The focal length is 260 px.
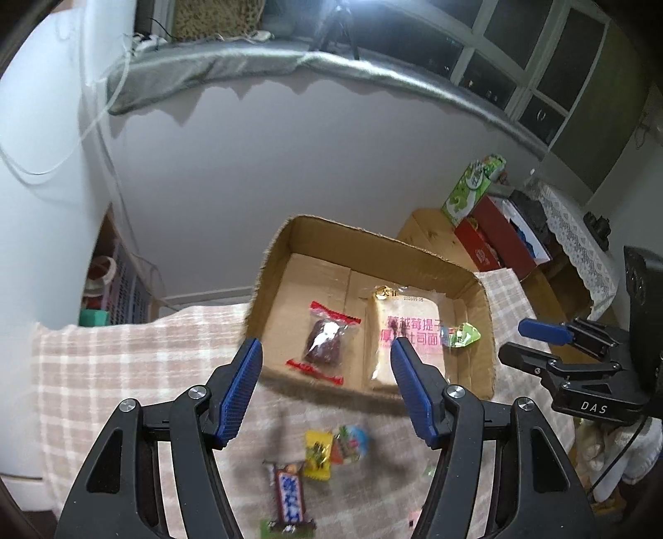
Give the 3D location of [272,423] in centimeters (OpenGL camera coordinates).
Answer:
(-5.2, -14.0, -20.9)

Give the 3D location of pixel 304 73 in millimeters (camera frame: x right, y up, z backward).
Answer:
(-45, 413, -400)

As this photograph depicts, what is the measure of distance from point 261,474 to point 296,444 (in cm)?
4.6

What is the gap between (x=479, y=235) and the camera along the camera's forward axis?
0.752 meters

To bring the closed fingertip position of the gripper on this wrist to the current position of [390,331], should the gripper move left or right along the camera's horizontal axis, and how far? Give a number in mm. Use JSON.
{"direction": "right", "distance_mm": 65}

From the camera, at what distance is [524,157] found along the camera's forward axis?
755 millimetres

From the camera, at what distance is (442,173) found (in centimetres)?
75.3

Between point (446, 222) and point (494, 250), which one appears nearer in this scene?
point (494, 250)

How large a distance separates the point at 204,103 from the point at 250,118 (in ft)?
0.357

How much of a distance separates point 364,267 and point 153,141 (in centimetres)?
51.9

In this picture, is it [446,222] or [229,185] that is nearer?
[229,185]

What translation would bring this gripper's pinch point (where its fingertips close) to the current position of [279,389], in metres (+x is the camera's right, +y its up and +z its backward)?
(-0.046, -0.077, -0.099)

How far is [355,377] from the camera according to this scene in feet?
0.807

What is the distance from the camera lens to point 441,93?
493 millimetres

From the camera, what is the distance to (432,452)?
0.216 m

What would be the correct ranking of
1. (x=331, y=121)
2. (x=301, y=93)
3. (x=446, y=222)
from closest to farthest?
(x=301, y=93)
(x=331, y=121)
(x=446, y=222)

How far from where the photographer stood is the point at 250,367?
10.2 centimetres

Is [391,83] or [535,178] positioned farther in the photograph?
[535,178]

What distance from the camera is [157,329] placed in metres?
0.223

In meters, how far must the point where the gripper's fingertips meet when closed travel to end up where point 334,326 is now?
0.120

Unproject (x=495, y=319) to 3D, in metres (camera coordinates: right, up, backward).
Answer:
(0.274, -0.071, -0.345)

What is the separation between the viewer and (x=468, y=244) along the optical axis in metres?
0.799

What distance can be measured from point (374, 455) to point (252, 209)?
2.124 ft

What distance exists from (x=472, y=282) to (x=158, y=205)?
2.323 ft

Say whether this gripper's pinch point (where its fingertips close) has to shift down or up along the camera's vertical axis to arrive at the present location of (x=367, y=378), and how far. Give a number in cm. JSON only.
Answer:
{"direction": "down", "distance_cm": 6.5}

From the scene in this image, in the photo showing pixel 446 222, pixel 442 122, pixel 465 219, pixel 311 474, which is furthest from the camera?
pixel 446 222

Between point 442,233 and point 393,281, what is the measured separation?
628 millimetres
